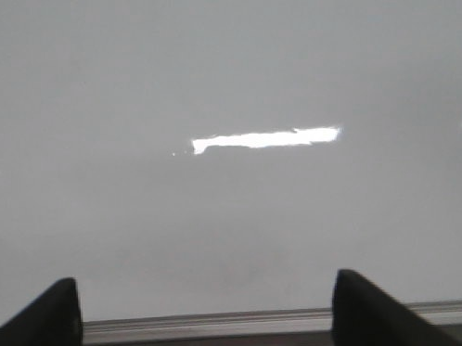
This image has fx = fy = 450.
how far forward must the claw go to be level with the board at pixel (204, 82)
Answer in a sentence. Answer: Along the gripper's pointing direction, the board at pixel (204, 82) lies ahead of the fingertips by 0.246 m.
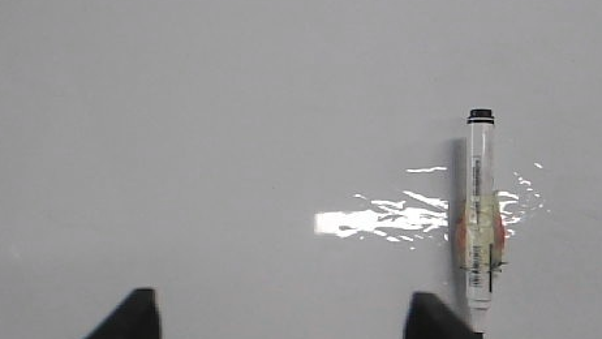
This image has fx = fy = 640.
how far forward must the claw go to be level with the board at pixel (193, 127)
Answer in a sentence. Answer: Along the gripper's pointing direction, the board at pixel (193, 127) lies ahead of the fingertips by 0.287 m.
